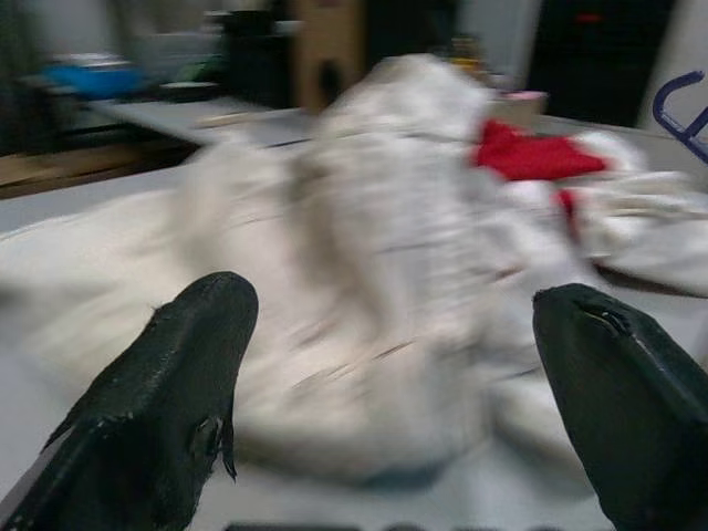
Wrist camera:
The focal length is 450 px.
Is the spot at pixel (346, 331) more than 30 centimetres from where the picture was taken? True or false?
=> false
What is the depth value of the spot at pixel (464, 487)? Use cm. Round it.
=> 22 centimetres
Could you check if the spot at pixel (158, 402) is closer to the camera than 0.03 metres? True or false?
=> false
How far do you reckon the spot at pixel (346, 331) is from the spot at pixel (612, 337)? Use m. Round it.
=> 0.19 metres
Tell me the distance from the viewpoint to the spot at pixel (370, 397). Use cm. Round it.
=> 20 centimetres
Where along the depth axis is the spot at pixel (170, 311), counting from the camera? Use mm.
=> 76 millimetres
